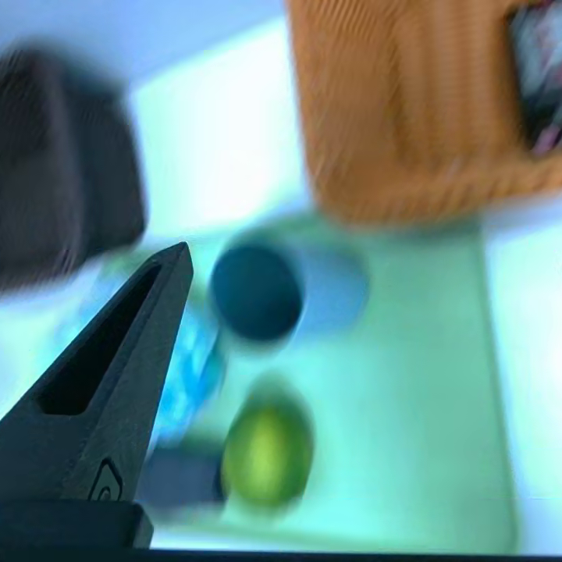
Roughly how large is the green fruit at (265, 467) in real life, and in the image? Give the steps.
True size ~ 7.3 cm
Endpoints: (259, 506), (276, 403)
Apparent size = sqrt((276 - 259)**2 + (506 - 403)**2) = 104 px
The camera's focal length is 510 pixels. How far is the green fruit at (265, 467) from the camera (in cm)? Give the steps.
Depth = focal length * true size / apparent size = 510 * 7.3 / 104 = 35.8 cm
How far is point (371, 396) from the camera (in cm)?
38.2
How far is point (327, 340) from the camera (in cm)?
40.0
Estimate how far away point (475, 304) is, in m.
0.347
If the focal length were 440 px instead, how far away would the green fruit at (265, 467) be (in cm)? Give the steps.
Depth = focal length * true size / apparent size = 440 * 7.3 / 104 = 30.9 cm
